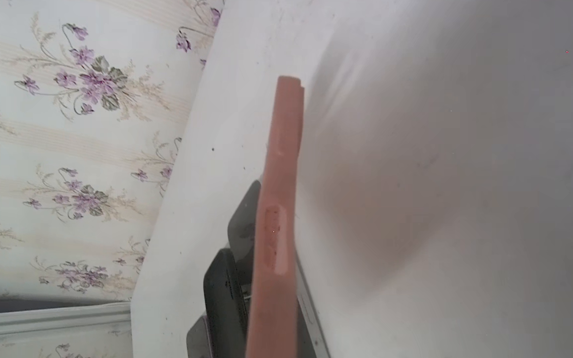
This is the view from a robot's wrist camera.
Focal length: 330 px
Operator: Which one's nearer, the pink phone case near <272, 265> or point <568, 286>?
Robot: pink phone case near <272, 265>
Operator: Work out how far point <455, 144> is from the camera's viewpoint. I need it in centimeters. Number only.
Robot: 13.6
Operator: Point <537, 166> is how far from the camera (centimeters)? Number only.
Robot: 11.3
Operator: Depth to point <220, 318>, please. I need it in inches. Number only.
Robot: 11.6
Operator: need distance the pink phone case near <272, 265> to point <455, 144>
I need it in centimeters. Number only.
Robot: 9.4
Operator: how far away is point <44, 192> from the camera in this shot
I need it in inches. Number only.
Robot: 19.9
